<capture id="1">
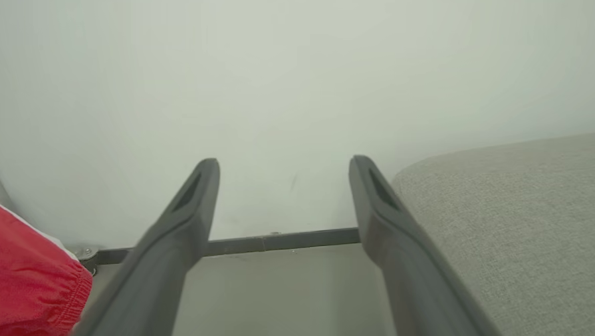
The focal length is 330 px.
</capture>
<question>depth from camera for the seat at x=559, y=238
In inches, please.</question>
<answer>11.2</answer>
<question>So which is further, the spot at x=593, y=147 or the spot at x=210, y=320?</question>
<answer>spot at x=210, y=320</answer>
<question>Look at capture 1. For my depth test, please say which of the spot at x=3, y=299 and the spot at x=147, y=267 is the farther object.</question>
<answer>spot at x=3, y=299</answer>
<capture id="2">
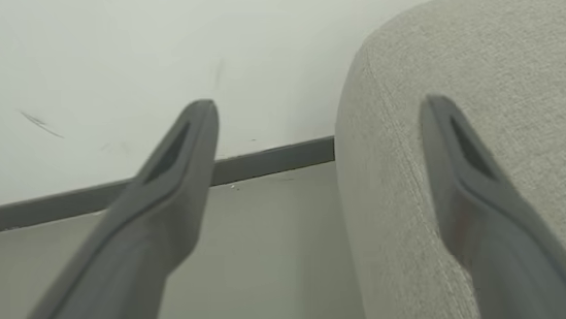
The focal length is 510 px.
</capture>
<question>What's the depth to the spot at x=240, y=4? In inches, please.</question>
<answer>24.6</answer>
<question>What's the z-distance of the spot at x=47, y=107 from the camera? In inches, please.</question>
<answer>27.7</answer>
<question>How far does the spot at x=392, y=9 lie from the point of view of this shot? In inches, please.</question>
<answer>25.2</answer>
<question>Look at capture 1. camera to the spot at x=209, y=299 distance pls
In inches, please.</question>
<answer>28.9</answer>
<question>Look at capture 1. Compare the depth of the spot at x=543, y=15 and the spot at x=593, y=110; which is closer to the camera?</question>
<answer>spot at x=543, y=15</answer>
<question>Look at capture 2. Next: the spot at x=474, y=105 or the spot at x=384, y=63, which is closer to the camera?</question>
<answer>spot at x=474, y=105</answer>
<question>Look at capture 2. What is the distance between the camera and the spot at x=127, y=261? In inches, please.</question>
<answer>2.9</answer>
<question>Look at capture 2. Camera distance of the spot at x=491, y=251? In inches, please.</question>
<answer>3.0</answer>
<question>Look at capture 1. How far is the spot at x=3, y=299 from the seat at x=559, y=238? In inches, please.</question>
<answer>17.1</answer>
